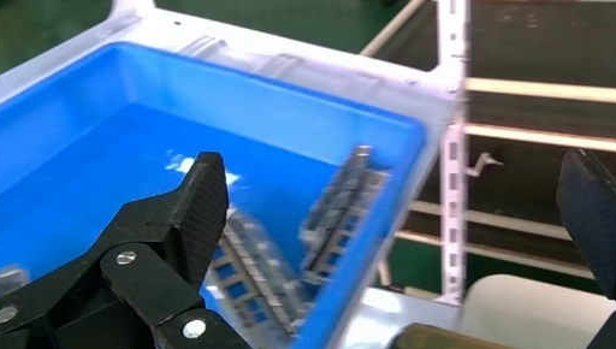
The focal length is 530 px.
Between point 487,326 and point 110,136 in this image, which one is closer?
point 110,136

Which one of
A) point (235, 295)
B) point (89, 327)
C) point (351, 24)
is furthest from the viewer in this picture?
point (351, 24)

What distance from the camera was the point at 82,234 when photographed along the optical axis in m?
0.46

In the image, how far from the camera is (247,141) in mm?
551

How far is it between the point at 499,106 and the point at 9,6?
16.830 feet

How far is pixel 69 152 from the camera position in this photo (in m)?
0.54

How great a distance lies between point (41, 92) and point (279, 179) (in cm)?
23.6

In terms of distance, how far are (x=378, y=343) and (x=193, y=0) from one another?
398.9cm

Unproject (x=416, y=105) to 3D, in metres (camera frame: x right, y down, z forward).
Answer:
(0.129, -0.082, 0.605)

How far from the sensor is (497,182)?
1429 mm

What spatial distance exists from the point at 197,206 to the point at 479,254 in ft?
4.09

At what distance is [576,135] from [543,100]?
11.5 cm

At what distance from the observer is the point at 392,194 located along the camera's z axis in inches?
16.19

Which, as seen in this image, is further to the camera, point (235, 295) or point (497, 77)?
point (497, 77)

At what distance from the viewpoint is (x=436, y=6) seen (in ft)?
5.41

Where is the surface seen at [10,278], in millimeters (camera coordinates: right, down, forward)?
(-208, 73, 395)

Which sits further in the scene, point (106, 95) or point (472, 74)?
point (472, 74)

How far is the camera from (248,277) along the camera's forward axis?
1.343ft

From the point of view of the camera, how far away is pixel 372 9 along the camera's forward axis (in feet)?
13.29

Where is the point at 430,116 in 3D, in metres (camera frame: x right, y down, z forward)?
(0.139, -0.066, 0.583)

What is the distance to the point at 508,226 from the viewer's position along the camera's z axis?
1281 millimetres

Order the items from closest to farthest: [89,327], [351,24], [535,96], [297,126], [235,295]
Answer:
[89,327]
[235,295]
[297,126]
[535,96]
[351,24]

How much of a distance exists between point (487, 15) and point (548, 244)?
73.3 centimetres
